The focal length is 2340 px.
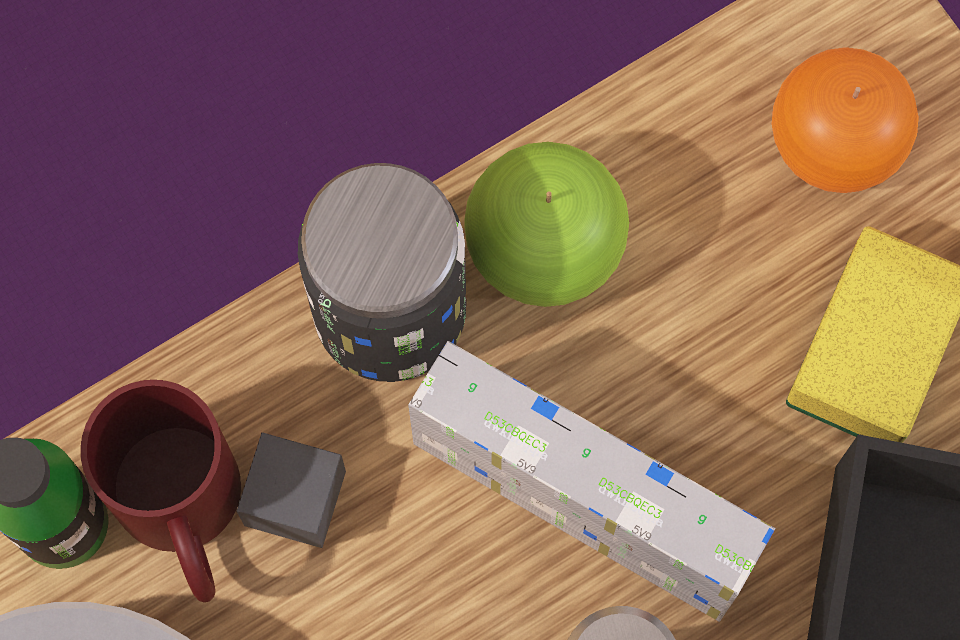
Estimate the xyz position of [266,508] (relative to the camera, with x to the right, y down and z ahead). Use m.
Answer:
(-0.104, 0.092, 1.141)

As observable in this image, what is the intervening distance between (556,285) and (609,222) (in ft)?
0.13

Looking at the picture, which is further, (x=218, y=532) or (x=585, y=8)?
(x=585, y=8)

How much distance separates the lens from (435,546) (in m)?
1.18

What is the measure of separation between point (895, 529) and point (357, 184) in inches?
12.85

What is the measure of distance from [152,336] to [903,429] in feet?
3.79

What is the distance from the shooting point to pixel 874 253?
117.9cm

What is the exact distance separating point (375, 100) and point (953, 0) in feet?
1.88

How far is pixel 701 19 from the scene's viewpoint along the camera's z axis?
89.47 inches

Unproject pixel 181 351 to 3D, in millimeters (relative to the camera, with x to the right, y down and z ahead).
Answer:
(-154, 16, 1205)

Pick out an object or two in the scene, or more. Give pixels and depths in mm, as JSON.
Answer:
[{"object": "bottle", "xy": [48, 504], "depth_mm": 1076}, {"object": "mug", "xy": [161, 468], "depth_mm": 1184}]

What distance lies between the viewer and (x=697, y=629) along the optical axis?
116.6cm

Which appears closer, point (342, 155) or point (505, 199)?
point (505, 199)

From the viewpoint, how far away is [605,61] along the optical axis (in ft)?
7.42

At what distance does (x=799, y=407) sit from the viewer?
1.19 m

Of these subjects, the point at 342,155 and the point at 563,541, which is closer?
the point at 563,541

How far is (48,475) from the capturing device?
1.06 meters

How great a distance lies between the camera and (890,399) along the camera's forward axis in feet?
3.80
